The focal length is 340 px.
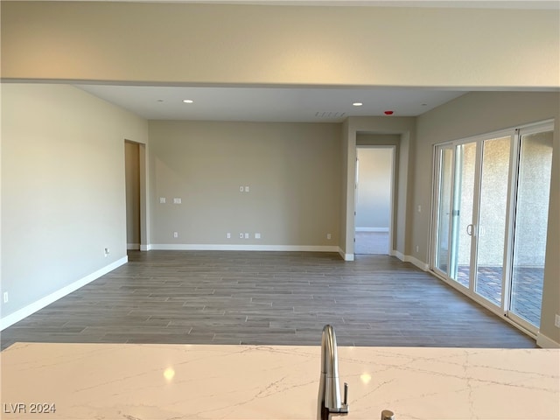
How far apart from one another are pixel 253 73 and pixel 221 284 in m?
3.33

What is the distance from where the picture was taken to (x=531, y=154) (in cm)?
363

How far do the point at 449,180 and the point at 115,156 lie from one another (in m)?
5.59

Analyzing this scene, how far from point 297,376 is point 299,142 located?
21.7ft

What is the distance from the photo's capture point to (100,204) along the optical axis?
17.9 feet

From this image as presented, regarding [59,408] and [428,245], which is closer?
[59,408]

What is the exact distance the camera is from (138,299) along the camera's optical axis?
4.41 meters

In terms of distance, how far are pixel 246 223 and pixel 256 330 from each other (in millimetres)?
4157

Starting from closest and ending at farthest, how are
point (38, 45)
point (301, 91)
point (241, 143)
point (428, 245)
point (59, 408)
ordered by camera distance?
point (59, 408) < point (38, 45) < point (301, 91) < point (428, 245) < point (241, 143)

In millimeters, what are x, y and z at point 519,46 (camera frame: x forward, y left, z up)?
(2590, -1823, 1243)

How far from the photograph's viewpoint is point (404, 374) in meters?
1.14

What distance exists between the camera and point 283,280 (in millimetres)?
5320

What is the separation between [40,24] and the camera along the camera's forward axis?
255 cm

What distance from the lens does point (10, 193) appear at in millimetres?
3527

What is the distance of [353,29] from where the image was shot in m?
2.62

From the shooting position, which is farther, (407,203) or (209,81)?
(407,203)

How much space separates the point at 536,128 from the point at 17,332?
5.68 meters

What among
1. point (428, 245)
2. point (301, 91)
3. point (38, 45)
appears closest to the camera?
point (38, 45)

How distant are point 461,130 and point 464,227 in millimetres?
1391

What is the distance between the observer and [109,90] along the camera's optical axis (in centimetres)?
486

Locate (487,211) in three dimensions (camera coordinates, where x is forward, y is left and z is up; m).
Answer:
(4.34, -2.65, -0.02)

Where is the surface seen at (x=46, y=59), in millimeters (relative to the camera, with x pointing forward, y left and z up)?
(2559, 1755, 1136)

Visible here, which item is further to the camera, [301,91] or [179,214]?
[179,214]
